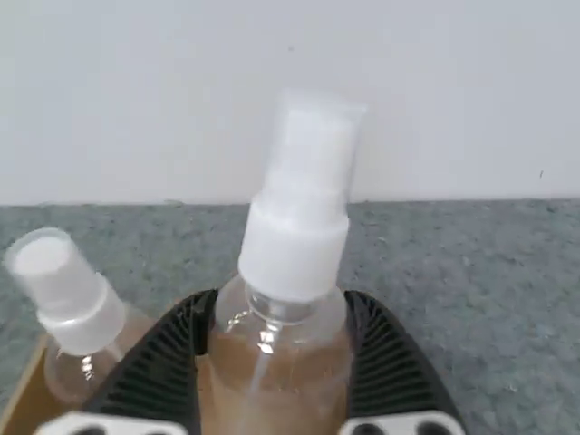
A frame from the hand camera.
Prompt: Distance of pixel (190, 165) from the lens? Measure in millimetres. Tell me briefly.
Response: Pixel (190, 165) sits 340 mm from the camera.

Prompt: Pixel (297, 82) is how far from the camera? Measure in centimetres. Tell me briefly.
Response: Pixel (297, 82) lies at roughly 29.9 cm from the camera.

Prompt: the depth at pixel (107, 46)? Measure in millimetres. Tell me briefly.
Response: Looking through the camera, pixel (107, 46) is about 269 mm away.

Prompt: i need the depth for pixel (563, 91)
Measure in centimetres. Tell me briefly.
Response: Measured from the camera, pixel (563, 91) is 31.2 cm away.

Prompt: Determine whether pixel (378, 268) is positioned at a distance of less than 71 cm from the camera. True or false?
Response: true

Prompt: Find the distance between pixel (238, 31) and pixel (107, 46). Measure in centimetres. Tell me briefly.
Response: The distance separating pixel (238, 31) and pixel (107, 46) is roughly 8.7 cm.

